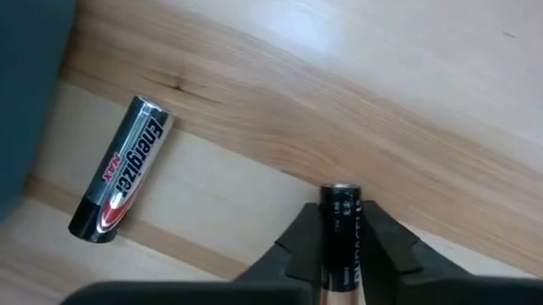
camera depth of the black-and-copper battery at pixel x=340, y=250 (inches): 3.7
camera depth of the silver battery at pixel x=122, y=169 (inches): 3.7
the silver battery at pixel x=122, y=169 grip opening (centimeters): 1.3
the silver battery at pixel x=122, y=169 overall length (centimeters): 4.8
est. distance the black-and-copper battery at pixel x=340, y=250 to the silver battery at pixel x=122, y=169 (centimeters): 7.1
